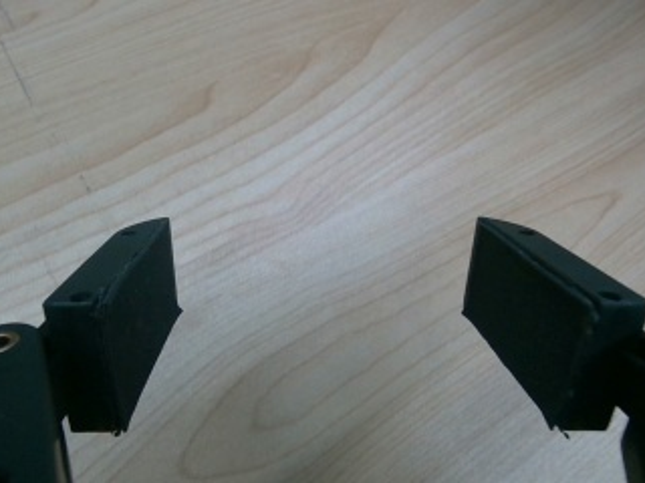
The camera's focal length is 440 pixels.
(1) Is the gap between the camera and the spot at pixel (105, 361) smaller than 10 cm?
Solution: yes
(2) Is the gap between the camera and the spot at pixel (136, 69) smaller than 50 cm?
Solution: yes
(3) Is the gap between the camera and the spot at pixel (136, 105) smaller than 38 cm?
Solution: yes
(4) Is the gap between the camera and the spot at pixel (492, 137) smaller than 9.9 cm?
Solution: no
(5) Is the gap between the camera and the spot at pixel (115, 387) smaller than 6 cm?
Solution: no
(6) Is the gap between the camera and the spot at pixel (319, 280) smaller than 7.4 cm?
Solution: no
